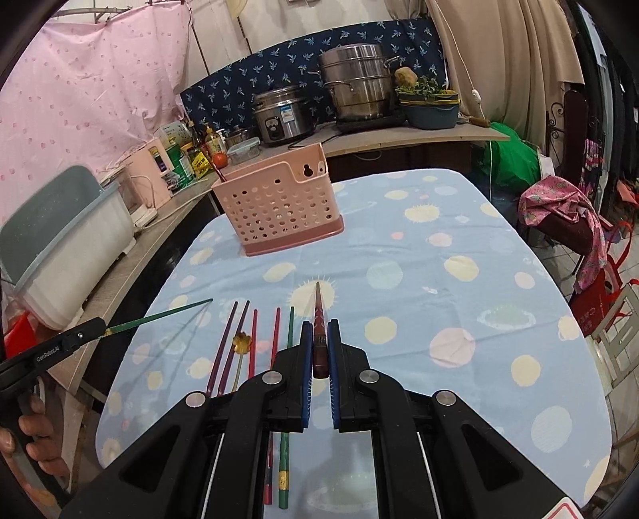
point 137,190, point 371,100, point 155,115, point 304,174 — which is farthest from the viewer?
point 155,115

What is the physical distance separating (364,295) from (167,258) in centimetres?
68.0

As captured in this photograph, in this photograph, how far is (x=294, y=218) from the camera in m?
0.398

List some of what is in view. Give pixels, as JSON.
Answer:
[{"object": "green chopstick", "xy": [159, 315]}, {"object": "dark red chopstick", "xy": [320, 315]}]

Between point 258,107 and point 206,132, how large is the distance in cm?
36.4

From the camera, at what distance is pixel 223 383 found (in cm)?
25.2

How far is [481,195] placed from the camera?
15.66 inches

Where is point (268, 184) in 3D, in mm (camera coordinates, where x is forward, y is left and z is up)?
(354, 79, 126)

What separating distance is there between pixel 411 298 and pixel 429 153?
75.5 centimetres

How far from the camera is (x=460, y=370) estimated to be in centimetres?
19.2

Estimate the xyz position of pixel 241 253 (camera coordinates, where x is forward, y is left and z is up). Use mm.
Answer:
(460, 154, 29)

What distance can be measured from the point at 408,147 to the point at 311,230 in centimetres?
62.6

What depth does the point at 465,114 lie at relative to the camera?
896mm

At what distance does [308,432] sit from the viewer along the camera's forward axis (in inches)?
7.57

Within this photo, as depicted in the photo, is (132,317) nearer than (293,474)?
No

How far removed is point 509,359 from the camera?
0.178m

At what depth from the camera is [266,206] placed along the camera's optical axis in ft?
1.235

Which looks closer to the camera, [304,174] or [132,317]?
[304,174]
